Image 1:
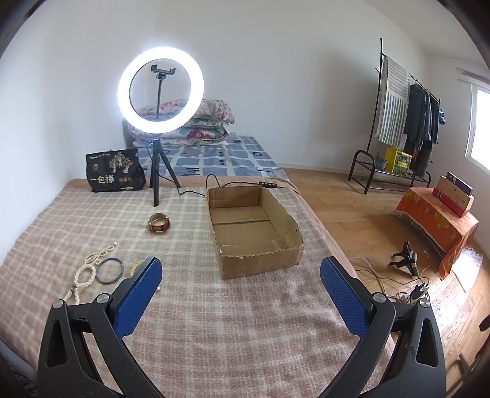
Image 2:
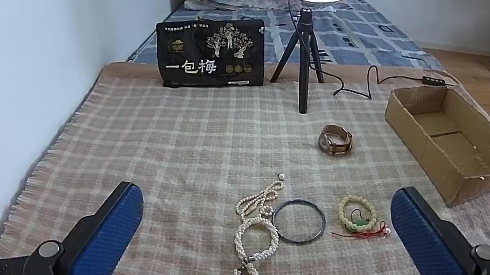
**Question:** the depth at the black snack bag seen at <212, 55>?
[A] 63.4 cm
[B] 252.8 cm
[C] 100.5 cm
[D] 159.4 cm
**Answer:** A

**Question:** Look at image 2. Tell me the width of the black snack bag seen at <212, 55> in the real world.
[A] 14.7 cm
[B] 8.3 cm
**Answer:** A

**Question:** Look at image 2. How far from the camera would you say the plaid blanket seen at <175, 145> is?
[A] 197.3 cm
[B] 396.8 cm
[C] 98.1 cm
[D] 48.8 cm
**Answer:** D

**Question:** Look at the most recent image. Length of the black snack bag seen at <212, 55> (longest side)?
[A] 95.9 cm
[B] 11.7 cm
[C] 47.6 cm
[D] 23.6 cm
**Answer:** D

